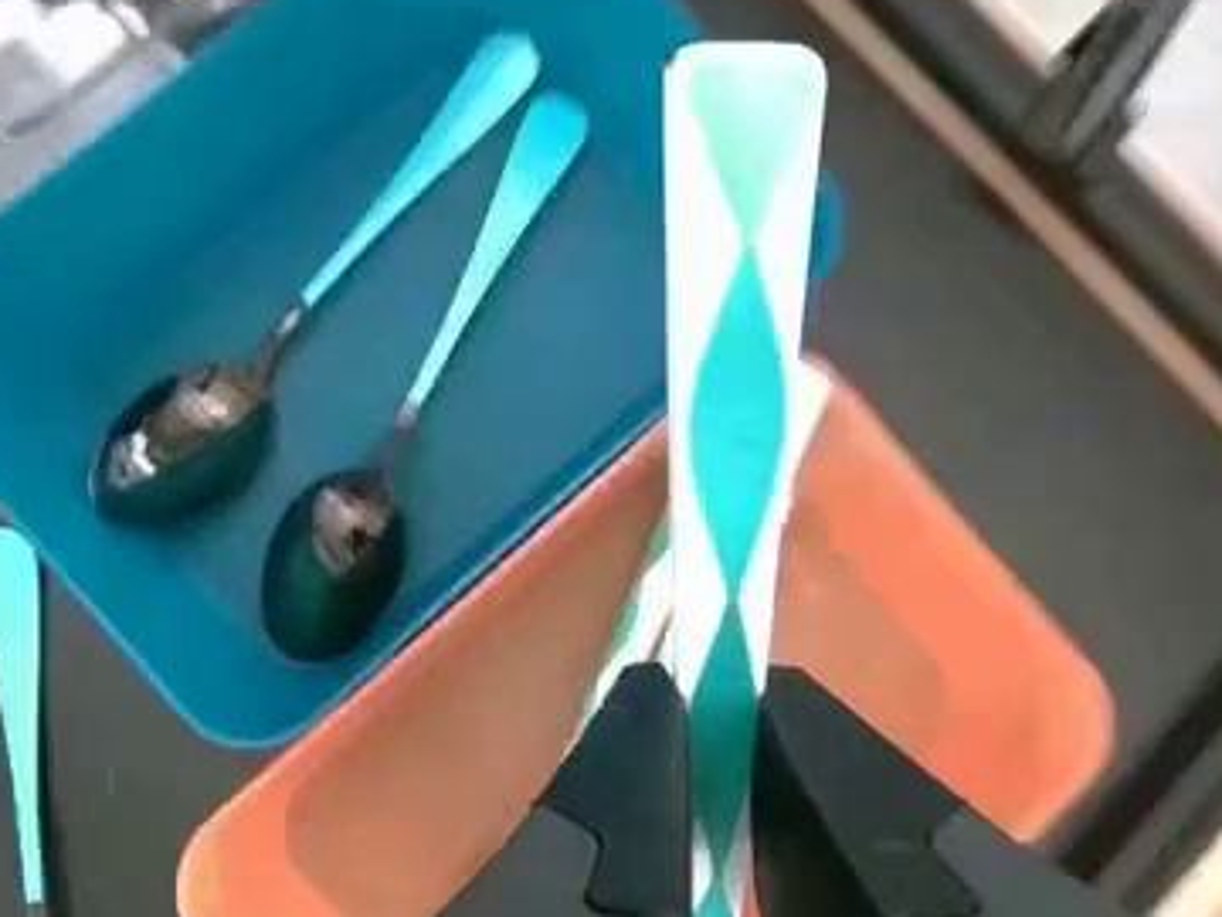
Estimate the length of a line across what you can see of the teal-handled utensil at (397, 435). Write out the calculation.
Real size ~ 17.0 cm
Edges: (289, 653), (565, 100)
Size in the image = sqrt((565 - 289)**2 + (653 - 100)**2) = 618 px
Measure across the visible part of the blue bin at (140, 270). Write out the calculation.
Real size ~ 19.2 cm
Edges: (44, 558), (688, 21)
Size in the image = sqrt((688 - 44)**2 + (558 - 21)**2) = 839 px
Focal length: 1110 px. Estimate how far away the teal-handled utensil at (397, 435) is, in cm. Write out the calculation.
Depth = focal length * real size / size in the image = 1110 * 17.0 / 618 = 30.5 cm
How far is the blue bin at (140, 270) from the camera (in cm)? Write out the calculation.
Depth = focal length * real size / size in the image = 1110 * 19.2 / 839 = 25.4 cm
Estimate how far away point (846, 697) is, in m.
0.308
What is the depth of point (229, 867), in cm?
24.4
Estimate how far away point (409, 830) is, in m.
0.295
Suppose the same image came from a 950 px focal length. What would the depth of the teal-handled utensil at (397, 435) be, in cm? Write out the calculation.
Depth = focal length * real size / size in the image = 950 * 17.0 / 618 = 26.1 cm
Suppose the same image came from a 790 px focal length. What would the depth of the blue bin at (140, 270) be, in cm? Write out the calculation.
Depth = focal length * real size / size in the image = 790 * 19.2 / 839 = 18.1 cm
